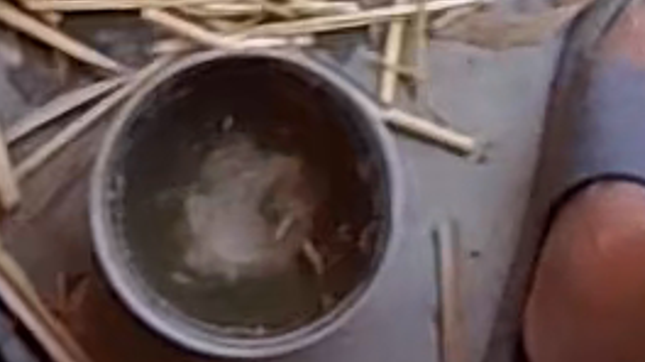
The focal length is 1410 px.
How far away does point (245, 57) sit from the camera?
2.539 feet

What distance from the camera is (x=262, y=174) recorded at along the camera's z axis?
82.2cm

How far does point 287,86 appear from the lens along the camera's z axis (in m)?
0.78

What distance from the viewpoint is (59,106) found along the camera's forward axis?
2.658 ft

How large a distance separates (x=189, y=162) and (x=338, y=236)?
94 mm

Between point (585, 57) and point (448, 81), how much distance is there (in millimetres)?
81

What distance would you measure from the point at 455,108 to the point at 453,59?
2.9 cm

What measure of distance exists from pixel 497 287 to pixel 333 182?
0.396 ft

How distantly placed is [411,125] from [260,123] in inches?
3.65

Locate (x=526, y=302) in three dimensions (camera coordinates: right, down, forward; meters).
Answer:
(0.119, 0.071, 0.822)

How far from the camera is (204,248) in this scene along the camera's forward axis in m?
0.81

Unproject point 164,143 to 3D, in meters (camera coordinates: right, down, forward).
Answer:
(-0.088, -0.021, 0.791)

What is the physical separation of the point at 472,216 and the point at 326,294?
0.10 metres

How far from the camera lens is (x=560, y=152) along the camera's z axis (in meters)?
0.83

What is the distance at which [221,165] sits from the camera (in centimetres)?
79.9

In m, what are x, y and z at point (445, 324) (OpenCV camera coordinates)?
(0.073, 0.084, 0.829)

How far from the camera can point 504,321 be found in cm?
82.4

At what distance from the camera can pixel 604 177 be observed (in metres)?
0.78
